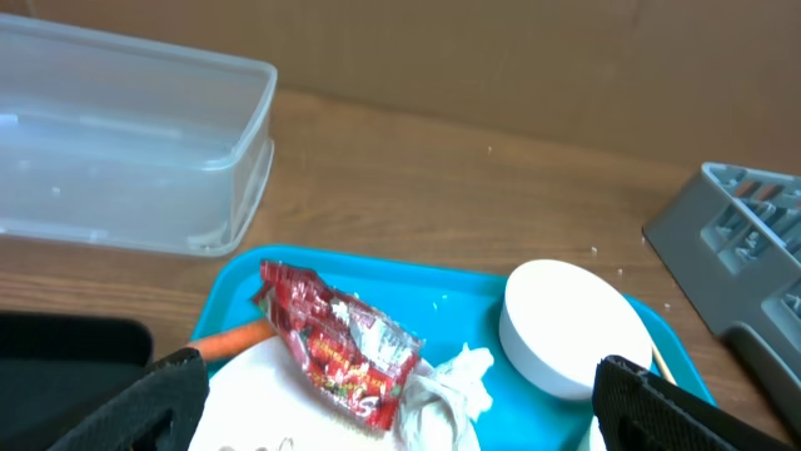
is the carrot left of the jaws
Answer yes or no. yes
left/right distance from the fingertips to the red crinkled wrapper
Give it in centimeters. left 3.1cm
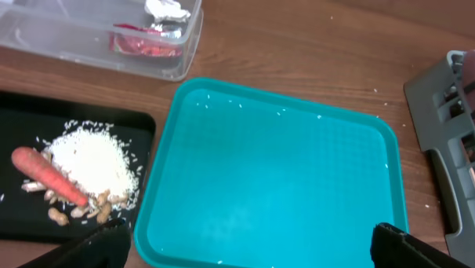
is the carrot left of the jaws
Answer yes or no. yes
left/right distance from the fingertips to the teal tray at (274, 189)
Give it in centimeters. right 3.7cm
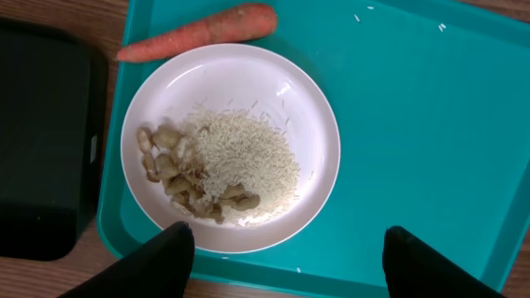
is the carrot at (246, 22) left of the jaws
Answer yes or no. yes
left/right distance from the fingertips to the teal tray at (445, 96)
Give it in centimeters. right 14.8cm
